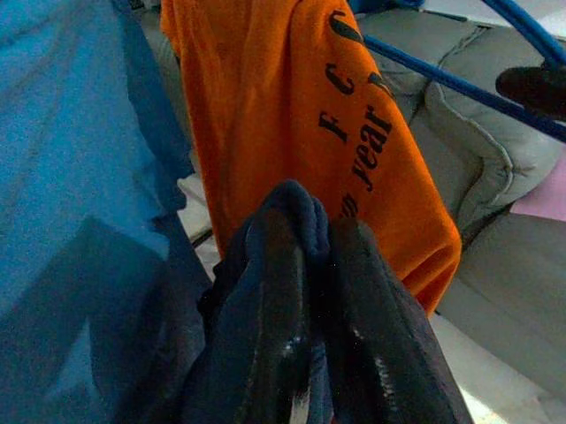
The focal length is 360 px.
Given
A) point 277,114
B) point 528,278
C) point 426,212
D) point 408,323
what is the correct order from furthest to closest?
point 528,278 → point 277,114 → point 426,212 → point 408,323

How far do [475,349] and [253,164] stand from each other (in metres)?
0.858

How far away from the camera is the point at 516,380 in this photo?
2.780 feet

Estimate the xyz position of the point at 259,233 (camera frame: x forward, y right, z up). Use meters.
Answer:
(0.080, -0.006, -0.005)

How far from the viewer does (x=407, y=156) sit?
19.8cm

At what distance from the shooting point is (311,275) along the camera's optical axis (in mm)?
76

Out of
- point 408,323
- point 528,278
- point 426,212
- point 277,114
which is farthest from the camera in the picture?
point 528,278

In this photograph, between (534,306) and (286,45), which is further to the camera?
(534,306)

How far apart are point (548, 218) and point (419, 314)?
0.609m

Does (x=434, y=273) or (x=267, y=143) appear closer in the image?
(x=434, y=273)

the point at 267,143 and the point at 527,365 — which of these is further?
the point at 527,365

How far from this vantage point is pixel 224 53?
274 millimetres

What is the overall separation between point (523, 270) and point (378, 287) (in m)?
0.671

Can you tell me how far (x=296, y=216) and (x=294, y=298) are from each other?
0.026m

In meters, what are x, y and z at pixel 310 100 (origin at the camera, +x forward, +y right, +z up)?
(0.236, 0.015, 0.073)

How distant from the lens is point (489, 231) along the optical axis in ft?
2.072

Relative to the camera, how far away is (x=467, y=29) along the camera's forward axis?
71.5cm

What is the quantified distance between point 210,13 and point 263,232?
0.804ft

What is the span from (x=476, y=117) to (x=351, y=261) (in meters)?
0.582

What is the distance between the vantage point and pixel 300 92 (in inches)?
9.39

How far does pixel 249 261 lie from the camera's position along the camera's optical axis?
0.244ft

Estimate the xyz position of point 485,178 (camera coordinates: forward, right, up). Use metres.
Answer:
(0.601, 0.330, 0.053)

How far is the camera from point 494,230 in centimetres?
62.3
